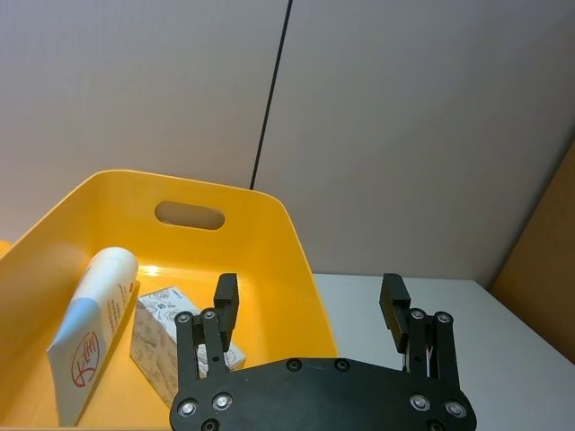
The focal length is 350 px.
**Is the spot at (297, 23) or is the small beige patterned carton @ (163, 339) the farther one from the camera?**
The spot at (297, 23)

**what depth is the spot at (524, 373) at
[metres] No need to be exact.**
Approx. 0.42 m

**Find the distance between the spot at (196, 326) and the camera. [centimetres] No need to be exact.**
Approx. 15 cm

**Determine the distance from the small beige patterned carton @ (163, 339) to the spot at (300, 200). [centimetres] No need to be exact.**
Approx. 25 cm

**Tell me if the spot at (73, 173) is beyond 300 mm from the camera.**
Yep

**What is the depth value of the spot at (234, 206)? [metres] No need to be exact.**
Approx. 0.40 m

